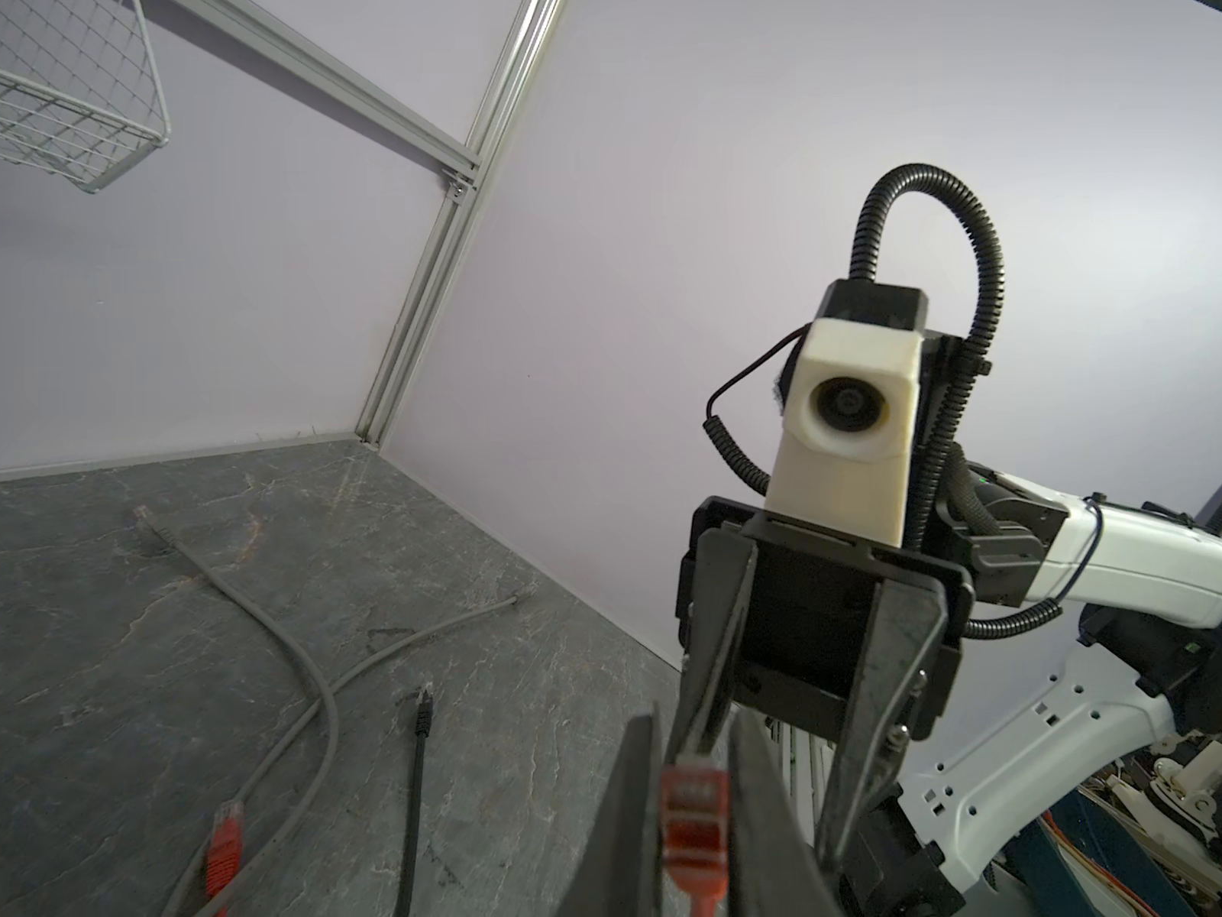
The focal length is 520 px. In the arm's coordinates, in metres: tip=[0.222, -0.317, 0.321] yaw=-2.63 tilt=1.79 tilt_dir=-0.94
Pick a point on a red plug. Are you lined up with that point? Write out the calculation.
Red plug: at (223, 861)
Going straight down, the gripper lands: below the picture
Gap right in the picture ≈ -0.133 m
Gap up in the picture ≈ 0.156 m
Picture right, in the arm's axes = (cos(yaw), sin(yaw)) = (cos(-2.63), sin(-2.63)) = (-0.872, -0.490)
Picture up, in the arm's axes = (-sin(yaw), cos(yaw)) = (0.490, -0.872)
Move = gap right · picture right + gap up · picture up = -0.133 · (-0.872, -0.490) + 0.156 · (0.490, -0.872) = (0.192, -0.071) m
Goal = tip + move = (0.222, -0.317) + (0.192, -0.071) = (0.414, -0.388) m
Distance to move = √(0.192² + (-0.071)²) = 0.205 m
Lined up (within 0.02 m)? 0.205 ≥ 0.02, so no
